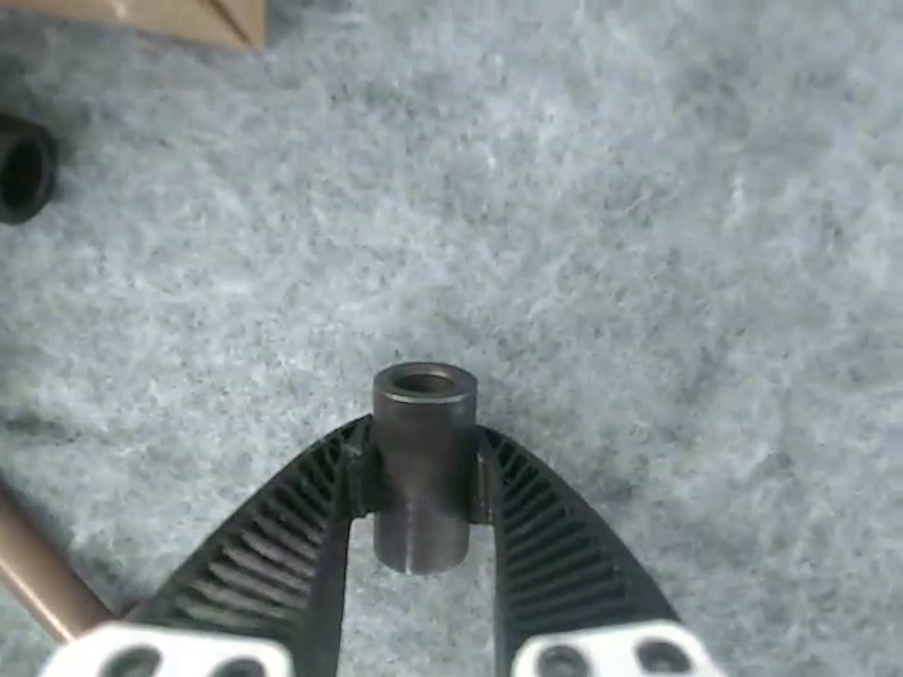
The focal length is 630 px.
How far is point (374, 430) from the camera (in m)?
0.12
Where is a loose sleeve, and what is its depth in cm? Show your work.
Position in the image: (21, 168)
Edges: (28, 120), (28, 219)
Size in pixels = 219 − 120 = 99 px
True size ≈ 1.8 cm
Depth = focal length × true size ÷ size in pixels = 630 × 1.8 ÷ 99 = 11.5 cm
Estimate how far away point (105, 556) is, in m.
0.13
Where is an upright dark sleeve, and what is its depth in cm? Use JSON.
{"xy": [425, 397], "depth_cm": 11.0}
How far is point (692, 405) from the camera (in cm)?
13.2
